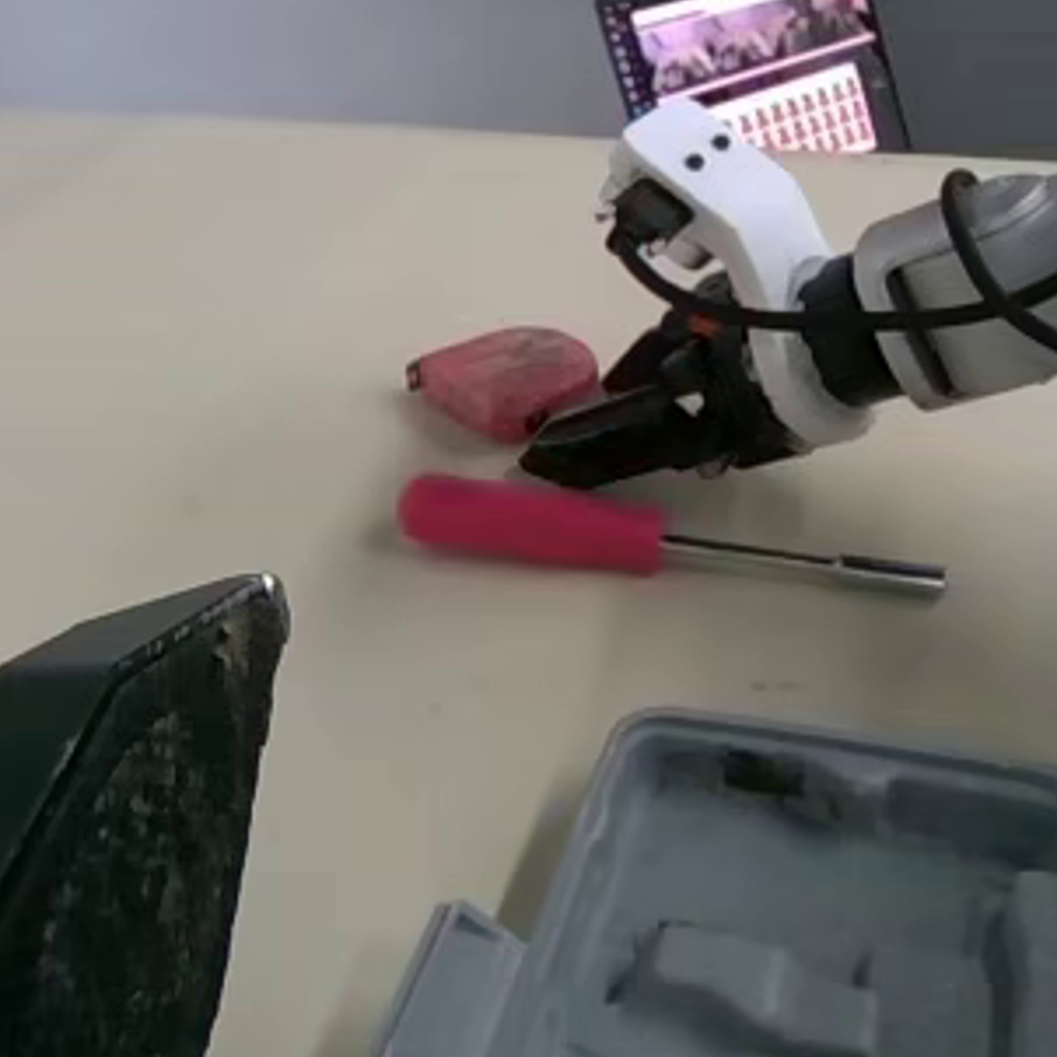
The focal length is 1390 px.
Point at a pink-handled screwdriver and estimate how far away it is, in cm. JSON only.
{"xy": [481, 516], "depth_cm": 43.4}
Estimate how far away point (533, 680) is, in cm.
38.4
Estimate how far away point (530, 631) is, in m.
0.403
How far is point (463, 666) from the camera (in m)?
0.390
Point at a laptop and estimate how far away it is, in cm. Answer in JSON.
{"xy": [768, 40], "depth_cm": 104.2}
